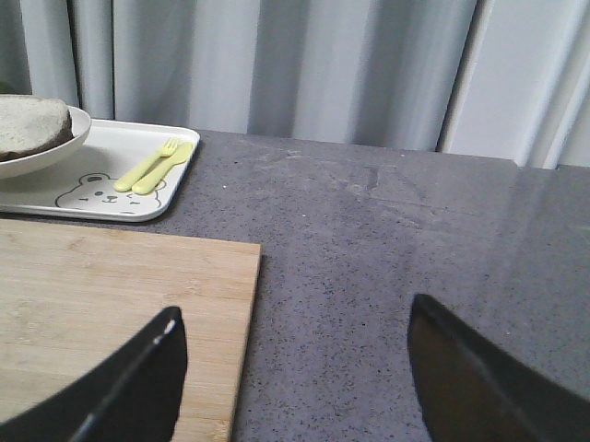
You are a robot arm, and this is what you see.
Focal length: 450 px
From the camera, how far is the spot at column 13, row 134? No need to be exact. 0.52 m
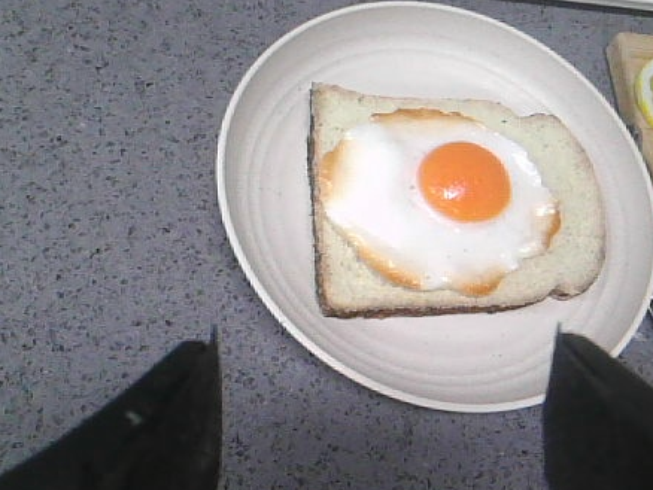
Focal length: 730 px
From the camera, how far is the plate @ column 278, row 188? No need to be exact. 0.32 m
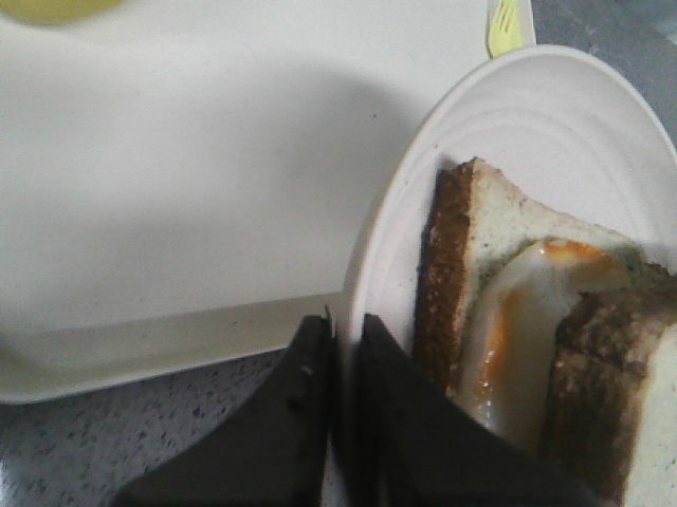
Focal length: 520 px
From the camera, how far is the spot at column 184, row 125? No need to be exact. 0.23 m
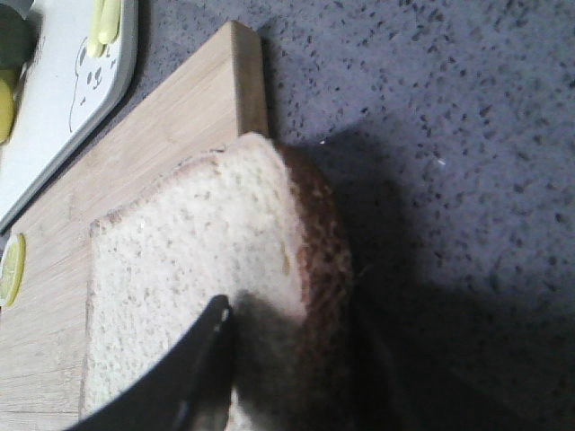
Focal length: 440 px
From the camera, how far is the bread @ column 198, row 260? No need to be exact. 0.14 m
